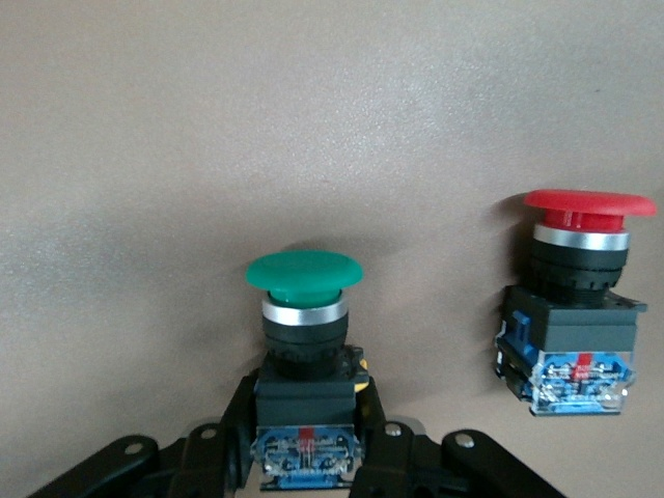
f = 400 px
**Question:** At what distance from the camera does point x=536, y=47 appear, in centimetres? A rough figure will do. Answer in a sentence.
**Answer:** From where the picture was taken, point x=536, y=47 is about 14 centimetres away.

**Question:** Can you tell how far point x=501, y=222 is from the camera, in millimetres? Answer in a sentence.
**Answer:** The camera is separated from point x=501, y=222 by 151 millimetres.

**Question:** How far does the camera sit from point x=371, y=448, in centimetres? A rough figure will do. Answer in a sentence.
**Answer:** The depth of point x=371, y=448 is 11 centimetres.

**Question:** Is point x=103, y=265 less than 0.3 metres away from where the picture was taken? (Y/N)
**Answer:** Y.

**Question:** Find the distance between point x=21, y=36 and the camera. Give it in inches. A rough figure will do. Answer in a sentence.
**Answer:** The z-distance from the camera to point x=21, y=36 is 5 inches.

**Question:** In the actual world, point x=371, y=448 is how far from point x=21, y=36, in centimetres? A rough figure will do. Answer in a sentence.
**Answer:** Point x=371, y=448 and point x=21, y=36 are 17 centimetres apart.

